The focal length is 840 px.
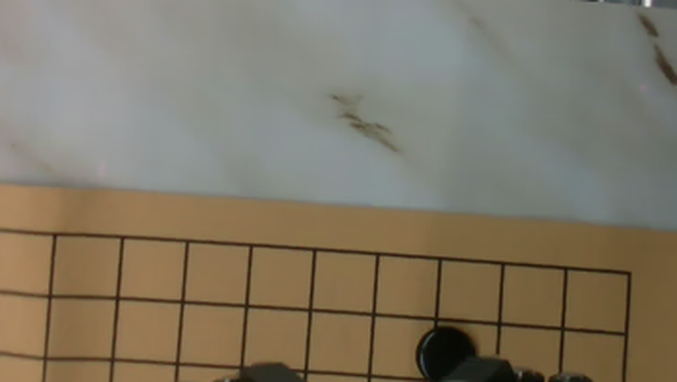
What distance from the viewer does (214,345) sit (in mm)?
322

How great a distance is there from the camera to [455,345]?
1.034 ft

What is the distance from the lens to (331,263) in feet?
1.048

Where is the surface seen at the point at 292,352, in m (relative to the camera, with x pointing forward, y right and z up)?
(0.321, -0.017, -0.060)

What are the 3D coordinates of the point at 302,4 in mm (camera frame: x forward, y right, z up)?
(317, -14, 70)

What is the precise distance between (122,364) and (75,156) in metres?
0.079

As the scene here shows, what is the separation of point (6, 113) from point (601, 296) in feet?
0.763

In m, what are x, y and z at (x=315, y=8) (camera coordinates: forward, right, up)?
(0.317, -0.009, 0.069)

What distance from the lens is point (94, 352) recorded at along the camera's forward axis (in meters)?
0.324

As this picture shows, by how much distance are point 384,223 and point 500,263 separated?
4.6cm

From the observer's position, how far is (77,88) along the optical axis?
0.321 meters

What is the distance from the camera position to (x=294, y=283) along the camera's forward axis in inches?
12.61

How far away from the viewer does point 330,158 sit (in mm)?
319

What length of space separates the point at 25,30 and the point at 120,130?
0.051 m

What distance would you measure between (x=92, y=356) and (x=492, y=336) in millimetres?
149

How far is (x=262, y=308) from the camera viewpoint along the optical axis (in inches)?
12.64

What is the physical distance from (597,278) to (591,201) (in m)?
0.029

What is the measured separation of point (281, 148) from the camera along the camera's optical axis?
319 mm
